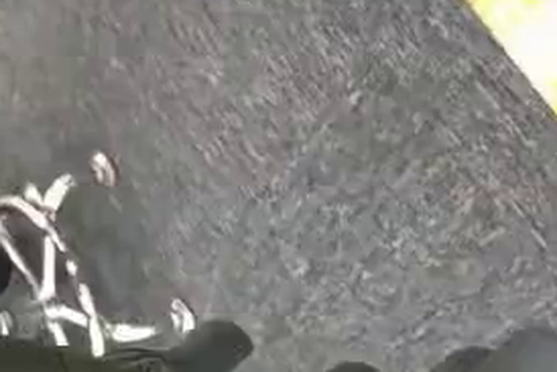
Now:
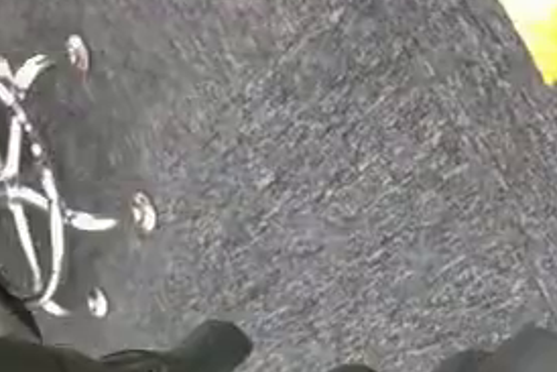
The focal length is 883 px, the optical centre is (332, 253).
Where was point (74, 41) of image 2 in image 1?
[99, 158]
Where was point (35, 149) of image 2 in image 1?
[70, 267]
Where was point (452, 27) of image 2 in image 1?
[470, 94]
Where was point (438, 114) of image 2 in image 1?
[467, 182]
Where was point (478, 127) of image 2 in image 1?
[510, 189]
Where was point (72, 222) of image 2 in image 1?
[112, 335]
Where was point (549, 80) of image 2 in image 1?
out of view
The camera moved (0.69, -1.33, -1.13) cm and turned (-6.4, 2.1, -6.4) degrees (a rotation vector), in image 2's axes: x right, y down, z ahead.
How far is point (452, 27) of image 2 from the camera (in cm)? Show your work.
In image 1: (470, 94)
Lens distortion: small
Without the rotation = (470, 94) rotated by (6.4, -2.1, 6.4) degrees = (463, 6)
Parallax in y = 6 - 27 = -21 px
Pixels from centre = 6 - 253 = -247 px
Depth = (focal length * move down - pixels from centre * move ahead) / parallax = (883 * (-1.33) - (-247) * (-1.13)) / (-21) = (-1174.39 - 279.11) / (-21) = -1453.5 / (-21) = 69.2 cm
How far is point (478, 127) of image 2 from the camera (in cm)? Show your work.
In image 1: (510, 189)
Lens distortion: small
Without the rotation = (510, 189) rotated by (6.4, -2.1, 6.4) degrees = (490, 108)
Parallax in y = 108 - 127 = -19 px
Pixels from centre = 108 - 253 = -145 px
Depth = (focal length * move down - pixels from centre * move ahead) / parallax = (883 * (-1.33) - (-145) * (-1.13)) / (-19) = (-1174.39 - 163.85) / (-19) = -1338.24 / (-19) = 70.4 cm
